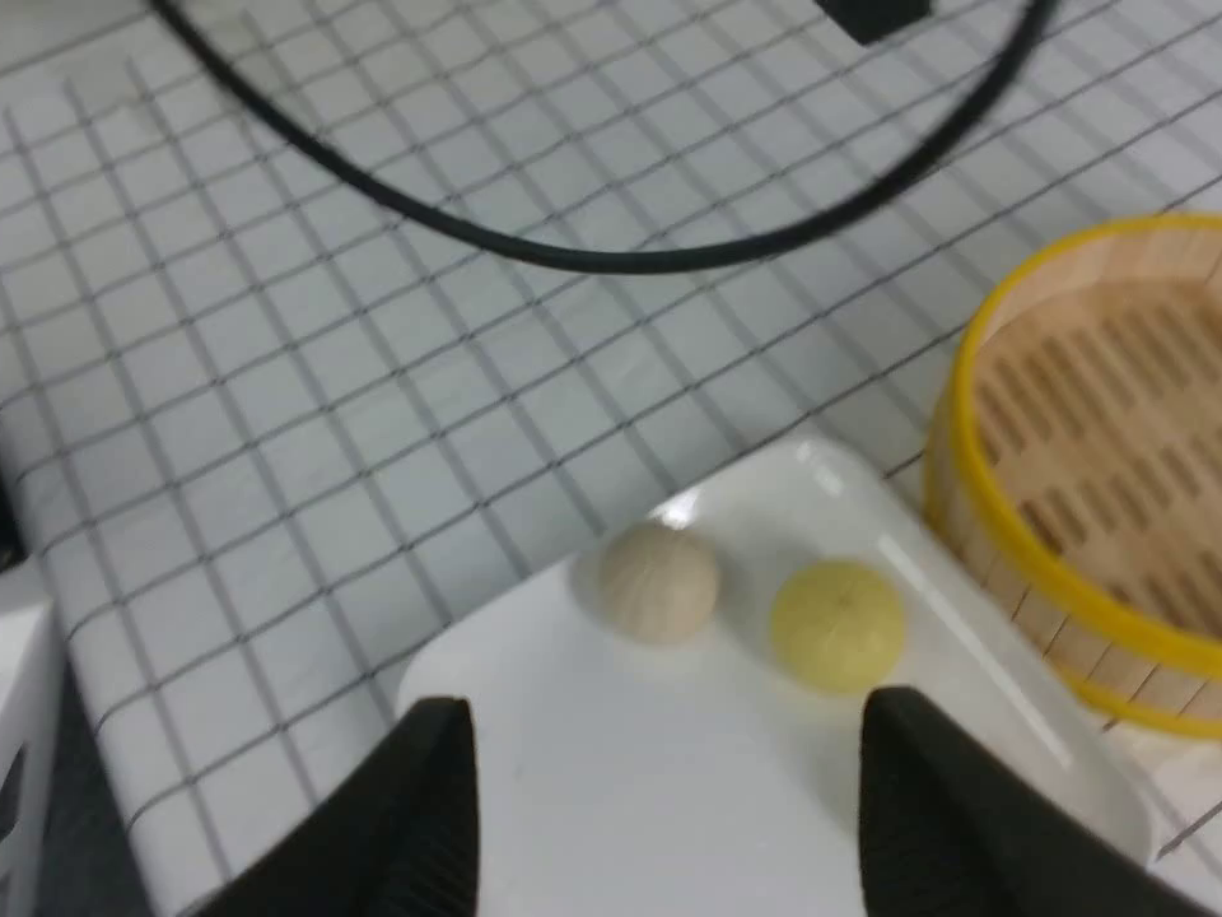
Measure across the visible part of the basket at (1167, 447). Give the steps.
Actual size ≈ 23.7 cm
Edge pixels: (1166, 215), (1166, 727)
Apparent size = 727 − 215 = 512 px
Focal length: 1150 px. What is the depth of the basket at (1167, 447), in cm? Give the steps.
Distance = focal length × actual size ÷ apparent size = 1150 × 23.7 ÷ 512 = 53.2 cm
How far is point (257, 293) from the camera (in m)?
0.648
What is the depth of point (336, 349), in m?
0.620
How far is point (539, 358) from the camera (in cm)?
60.7
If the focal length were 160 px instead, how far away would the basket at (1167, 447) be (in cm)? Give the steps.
Distance = focal length × actual size ÷ apparent size = 160 × 23.7 ÷ 512 = 7.4 cm
